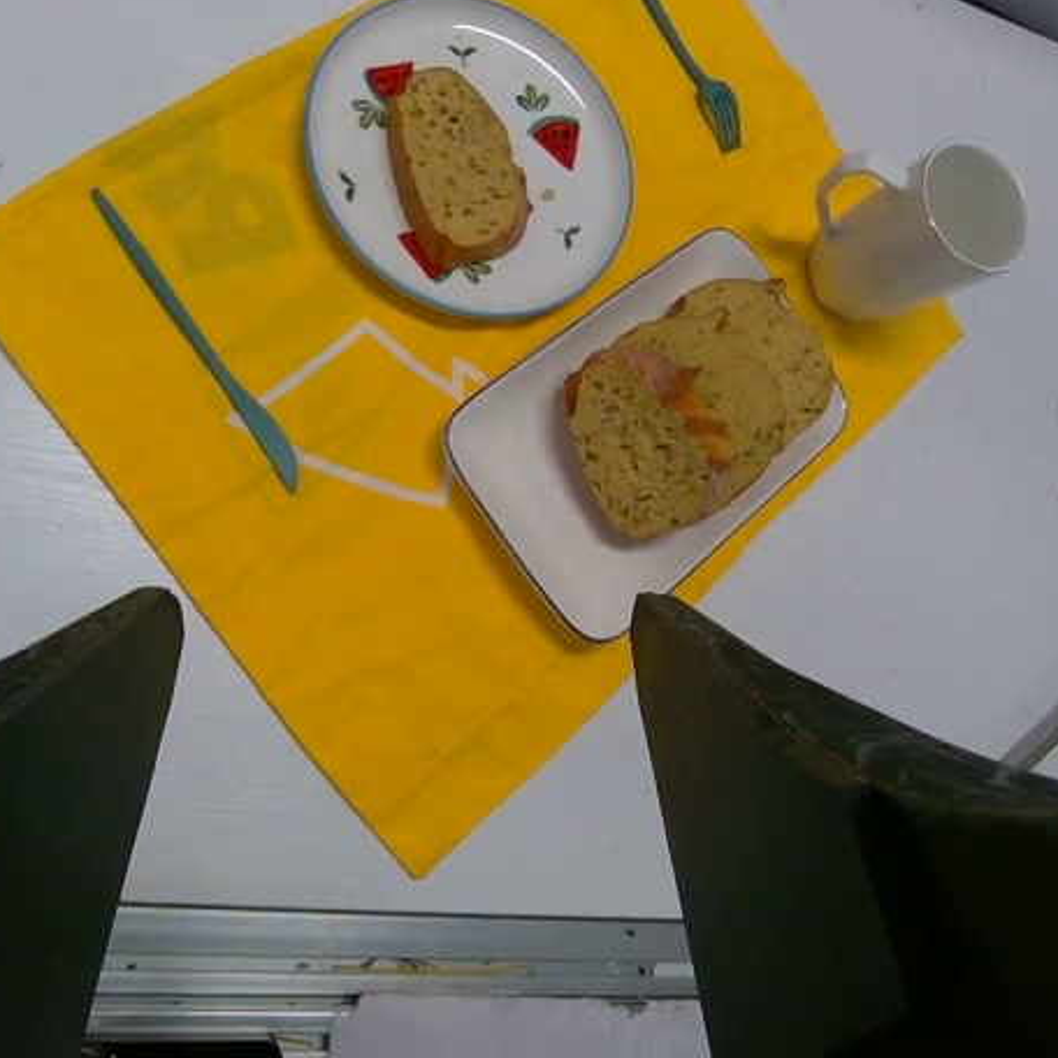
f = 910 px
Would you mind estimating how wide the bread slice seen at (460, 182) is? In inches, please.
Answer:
2.8 in
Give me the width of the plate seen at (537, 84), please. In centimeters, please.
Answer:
20.6 cm
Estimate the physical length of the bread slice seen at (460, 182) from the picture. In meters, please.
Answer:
0.112 m
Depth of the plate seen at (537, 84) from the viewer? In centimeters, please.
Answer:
56.8 cm
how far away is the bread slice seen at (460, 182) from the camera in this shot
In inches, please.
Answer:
20.3 in
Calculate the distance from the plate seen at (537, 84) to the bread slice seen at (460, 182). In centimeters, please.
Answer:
10.9 cm
